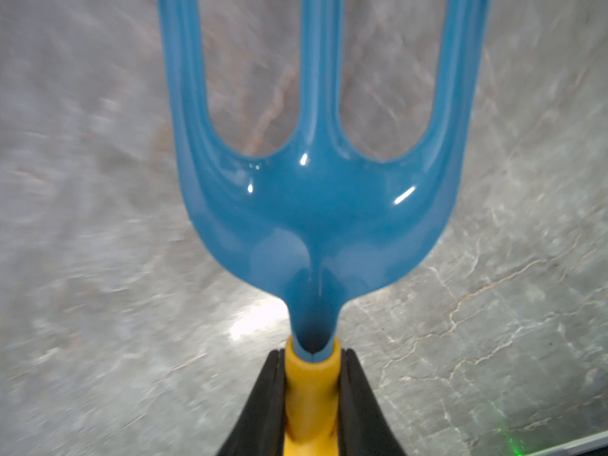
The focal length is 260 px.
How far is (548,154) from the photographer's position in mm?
110

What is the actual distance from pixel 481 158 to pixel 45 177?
0.211 meters

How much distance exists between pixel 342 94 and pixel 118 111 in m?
0.103

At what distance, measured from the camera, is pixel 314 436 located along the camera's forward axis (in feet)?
0.260

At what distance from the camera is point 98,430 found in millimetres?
181

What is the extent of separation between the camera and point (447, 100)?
10.6cm

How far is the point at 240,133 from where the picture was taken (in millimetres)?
117

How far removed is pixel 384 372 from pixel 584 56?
163mm

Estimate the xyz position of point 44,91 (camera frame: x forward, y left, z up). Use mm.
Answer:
(118, 120, 59)

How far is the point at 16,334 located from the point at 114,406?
72 millimetres

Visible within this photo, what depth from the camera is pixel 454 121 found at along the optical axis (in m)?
0.108

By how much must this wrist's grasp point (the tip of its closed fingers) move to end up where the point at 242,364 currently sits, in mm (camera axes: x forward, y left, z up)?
(58, 39, -27)

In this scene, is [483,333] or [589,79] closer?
[589,79]

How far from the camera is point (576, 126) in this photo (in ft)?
0.347

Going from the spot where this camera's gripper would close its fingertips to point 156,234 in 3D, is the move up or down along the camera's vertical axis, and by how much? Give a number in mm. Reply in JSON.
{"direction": "up", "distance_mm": 46}

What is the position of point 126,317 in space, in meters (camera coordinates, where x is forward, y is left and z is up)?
(0.152, 0.104, -0.049)

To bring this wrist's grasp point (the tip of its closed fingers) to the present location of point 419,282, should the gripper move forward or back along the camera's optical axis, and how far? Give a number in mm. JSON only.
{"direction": "forward", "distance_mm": 35}

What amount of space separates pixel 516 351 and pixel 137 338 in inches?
8.48

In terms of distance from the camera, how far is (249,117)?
11.5 centimetres

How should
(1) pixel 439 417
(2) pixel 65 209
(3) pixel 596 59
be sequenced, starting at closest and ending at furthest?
(3) pixel 596 59
(2) pixel 65 209
(1) pixel 439 417

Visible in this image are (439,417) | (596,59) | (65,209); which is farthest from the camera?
(439,417)

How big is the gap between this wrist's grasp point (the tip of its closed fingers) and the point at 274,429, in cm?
3.1

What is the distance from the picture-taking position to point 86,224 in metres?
0.136

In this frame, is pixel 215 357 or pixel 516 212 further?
pixel 215 357

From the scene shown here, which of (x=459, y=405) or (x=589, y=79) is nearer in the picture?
(x=589, y=79)

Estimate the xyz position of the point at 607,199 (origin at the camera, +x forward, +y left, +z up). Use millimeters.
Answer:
(113, -138, 12)

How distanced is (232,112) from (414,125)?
0.081 m
